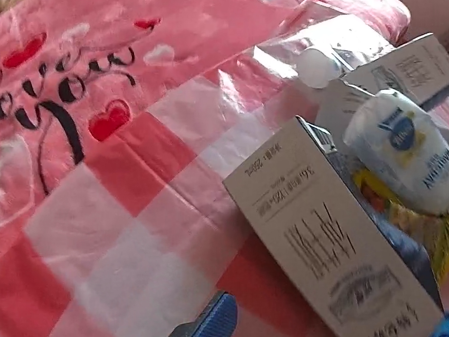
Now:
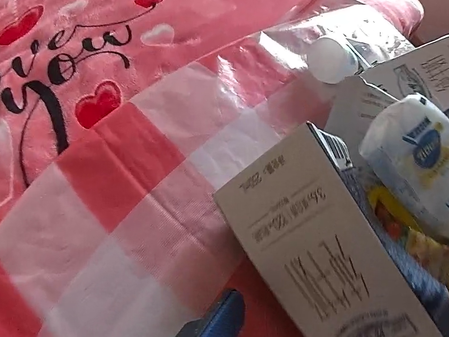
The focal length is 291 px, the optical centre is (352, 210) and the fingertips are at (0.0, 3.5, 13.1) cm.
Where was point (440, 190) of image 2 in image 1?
[416, 169]
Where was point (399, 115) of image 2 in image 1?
[375, 107]
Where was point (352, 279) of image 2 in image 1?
[340, 240]
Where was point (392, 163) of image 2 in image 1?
[371, 148]
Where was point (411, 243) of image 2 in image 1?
[393, 215]
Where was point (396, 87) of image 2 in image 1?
[375, 86]
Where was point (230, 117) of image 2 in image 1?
[233, 120]
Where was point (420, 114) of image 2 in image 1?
[392, 105]
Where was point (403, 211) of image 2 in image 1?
[385, 189]
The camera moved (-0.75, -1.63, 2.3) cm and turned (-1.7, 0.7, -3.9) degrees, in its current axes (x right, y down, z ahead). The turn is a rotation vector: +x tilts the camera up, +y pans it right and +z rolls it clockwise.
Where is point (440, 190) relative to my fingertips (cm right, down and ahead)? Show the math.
In image 1: (416, 169)
Lens distortion: small
Without the rotation = (416, 169) rotated by (1.7, -0.7, 3.9) degrees = (415, 165)
Shift in x = 415 - 440 = -25 px
Pixels from centre = 415 - 352 = 63 px
Depth = (focal length · move right - pixels from centre · move ahead) / shift = (291 · (-0.75) - 63 · 2.3) / (-25) = (-218.25 - 144.9) / (-25) = -363.15 / (-25) = 14.5 cm
Right of the camera = (x - centre x) · depth / focal length = (440 - 352) · 14.5 / 291 = 4.4 cm
Down from the camera = (y - centre y) · depth / focal length = (190 - 210) · 14.5 / 291 = -1.0 cm
Offset = (right, down, depth) - fingertips = (4.4, -1.0, 14.5) - (0.0, 3.5, 13.1) = (4.4, -4.5, 1.4) cm
Is that point where the fingertips would close? no
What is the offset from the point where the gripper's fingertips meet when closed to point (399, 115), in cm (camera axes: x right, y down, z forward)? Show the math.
In image 1: (375, 107)
Lens distortion: small
Without the rotation = (375, 107) rotated by (1.7, -0.7, 3.9) degrees = (379, 99)
Shift in x = 379 - 399 = -20 px
Pixels from centre = 379 - 352 = 27 px
Depth = (focal length · move right - pixels from centre · move ahead) / shift = (291 · (-0.75) - 27 · 2.3) / (-20) = (-218.25 - 62.1) / (-20) = -280.35 / (-20) = 14.0 cm
Right of the camera ≈ 2.4 cm
Down from the camera ≈ -4.8 cm
Offset = (right, down, depth) - fingertips = (2.4, -4.8, 14.0) - (0.0, 3.5, 13.1) = (2.4, -8.3, 0.9) cm
Is that point where the fingertips would close? no
